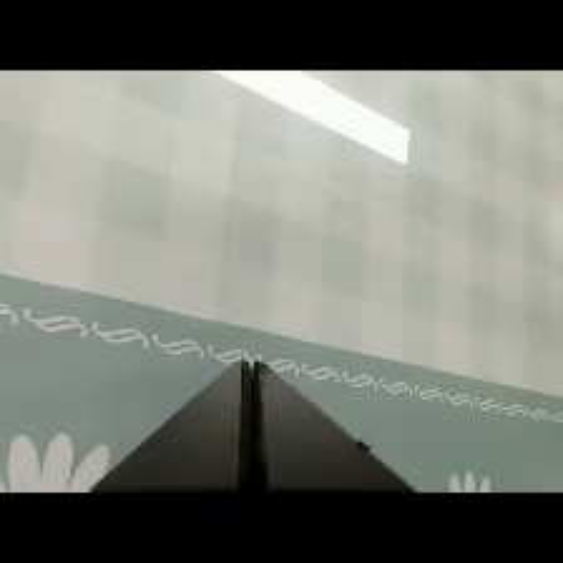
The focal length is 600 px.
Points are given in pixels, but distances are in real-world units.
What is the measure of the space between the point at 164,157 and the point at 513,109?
38.9cm

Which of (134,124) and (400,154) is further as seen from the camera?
(400,154)

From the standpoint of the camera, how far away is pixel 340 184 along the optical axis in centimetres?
43.5

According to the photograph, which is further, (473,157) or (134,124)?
(473,157)

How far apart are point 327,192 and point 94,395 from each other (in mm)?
216

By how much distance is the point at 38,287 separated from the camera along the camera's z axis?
30.3 centimetres

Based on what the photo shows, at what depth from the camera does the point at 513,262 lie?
0.540 m

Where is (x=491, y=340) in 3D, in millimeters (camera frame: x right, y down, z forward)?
(191, 41, 505)

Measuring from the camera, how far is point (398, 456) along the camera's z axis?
1.387 feet

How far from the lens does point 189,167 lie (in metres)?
0.366

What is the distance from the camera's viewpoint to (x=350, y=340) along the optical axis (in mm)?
416

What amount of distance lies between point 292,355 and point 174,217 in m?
0.115

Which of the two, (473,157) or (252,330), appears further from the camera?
(473,157)

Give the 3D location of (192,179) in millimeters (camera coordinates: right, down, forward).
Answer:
(-42, -67, 365)

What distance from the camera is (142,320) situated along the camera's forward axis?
0.331 meters

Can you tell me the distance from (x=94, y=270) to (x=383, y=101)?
10.95 inches

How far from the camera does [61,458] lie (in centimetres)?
29.4

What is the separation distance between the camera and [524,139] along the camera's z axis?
0.585m

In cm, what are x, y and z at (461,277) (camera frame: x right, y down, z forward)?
(16.3, -1.1, 49.5)

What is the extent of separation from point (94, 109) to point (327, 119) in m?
0.176

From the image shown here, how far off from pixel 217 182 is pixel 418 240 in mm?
181
